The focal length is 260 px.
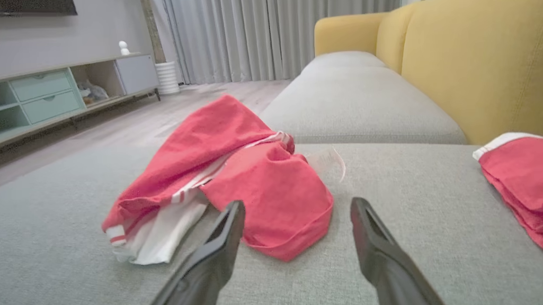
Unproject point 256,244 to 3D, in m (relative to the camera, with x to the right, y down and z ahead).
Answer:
(-0.014, 0.080, 0.222)

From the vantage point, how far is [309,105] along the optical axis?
754 mm

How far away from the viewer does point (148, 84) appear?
2940 millimetres

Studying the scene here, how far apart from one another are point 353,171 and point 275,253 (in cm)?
17.0

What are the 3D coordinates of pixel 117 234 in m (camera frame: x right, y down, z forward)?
(-0.127, 0.069, 0.219)

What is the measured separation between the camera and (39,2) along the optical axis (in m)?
2.212

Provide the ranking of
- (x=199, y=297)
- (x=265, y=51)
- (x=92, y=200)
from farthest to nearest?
(x=265, y=51) > (x=92, y=200) > (x=199, y=297)

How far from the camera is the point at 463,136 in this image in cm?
57.0

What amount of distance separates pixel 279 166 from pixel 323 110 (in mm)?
494

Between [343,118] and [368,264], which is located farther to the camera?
[343,118]

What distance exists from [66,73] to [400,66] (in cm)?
233.5

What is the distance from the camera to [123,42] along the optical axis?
9.547 feet

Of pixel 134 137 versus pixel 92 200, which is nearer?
pixel 92 200

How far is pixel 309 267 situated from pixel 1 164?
2304 mm

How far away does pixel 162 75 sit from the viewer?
333.3 centimetres

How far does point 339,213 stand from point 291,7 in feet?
12.229

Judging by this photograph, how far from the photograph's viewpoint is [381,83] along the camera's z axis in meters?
0.966

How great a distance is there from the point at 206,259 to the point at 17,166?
2.212 m

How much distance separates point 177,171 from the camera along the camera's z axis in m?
0.289

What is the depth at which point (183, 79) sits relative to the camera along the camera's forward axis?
4169mm

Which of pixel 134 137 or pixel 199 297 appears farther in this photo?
pixel 134 137

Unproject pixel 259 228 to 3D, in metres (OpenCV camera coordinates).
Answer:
(-0.010, 0.065, 0.219)

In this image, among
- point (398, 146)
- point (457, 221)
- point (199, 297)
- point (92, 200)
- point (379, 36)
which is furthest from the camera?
point (379, 36)
